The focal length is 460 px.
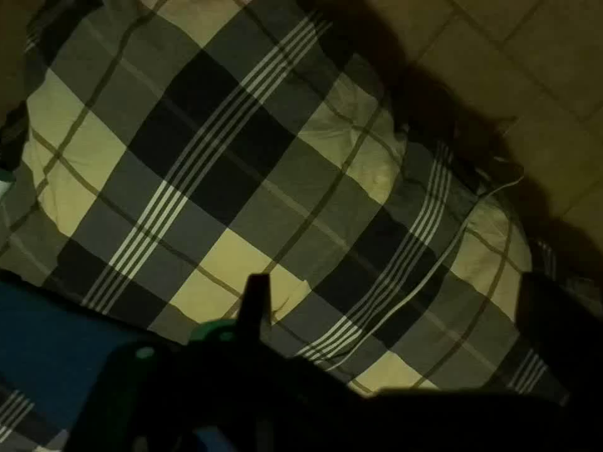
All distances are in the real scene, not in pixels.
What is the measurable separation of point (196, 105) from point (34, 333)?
1.355 ft

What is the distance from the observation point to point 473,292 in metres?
0.680

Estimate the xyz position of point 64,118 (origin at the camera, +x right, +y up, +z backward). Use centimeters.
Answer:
(-30.1, 13.7, -59.3)

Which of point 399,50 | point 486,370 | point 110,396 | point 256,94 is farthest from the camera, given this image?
point 399,50

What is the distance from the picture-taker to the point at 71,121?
0.590 meters

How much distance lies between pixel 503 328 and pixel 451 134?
1.407 ft

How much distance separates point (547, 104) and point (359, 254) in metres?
0.575

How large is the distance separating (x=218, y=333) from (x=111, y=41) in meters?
0.559

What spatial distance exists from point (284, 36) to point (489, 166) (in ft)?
1.931

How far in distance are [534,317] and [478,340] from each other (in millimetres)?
582

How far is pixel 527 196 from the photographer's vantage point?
991 mm

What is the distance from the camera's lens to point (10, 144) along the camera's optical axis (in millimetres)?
668

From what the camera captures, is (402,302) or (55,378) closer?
(402,302)

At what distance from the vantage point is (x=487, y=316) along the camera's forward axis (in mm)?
683

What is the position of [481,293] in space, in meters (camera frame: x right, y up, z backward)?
(0.269, -0.101, -0.683)

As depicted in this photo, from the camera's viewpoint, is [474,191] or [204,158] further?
[474,191]

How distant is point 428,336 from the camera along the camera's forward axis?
66.7 cm

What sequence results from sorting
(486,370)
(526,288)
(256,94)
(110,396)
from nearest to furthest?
(110,396) < (526,288) < (256,94) < (486,370)

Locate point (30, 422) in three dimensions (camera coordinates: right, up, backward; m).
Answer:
(-0.437, -0.317, -0.752)

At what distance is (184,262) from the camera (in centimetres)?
62.4

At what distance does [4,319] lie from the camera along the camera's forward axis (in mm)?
668

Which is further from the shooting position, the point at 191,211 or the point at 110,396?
the point at 191,211

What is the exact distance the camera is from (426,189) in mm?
674
